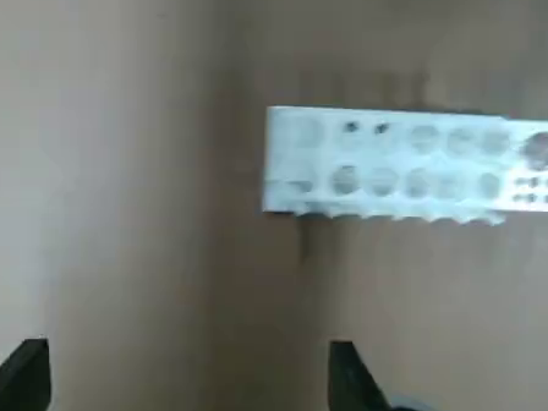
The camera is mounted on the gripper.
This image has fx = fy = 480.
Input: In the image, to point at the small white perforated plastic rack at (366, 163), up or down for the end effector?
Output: In the wrist camera image, pointing straight at the small white perforated plastic rack requires the gripper to move up.
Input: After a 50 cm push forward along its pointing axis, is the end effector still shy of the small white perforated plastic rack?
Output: Nope.
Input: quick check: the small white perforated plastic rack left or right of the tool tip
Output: To reach the small white perforated plastic rack, the hand has to go right.
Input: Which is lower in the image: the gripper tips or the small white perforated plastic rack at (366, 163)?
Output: The gripper tips are lower in the image.
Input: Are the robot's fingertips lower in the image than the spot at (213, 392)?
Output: Nope.
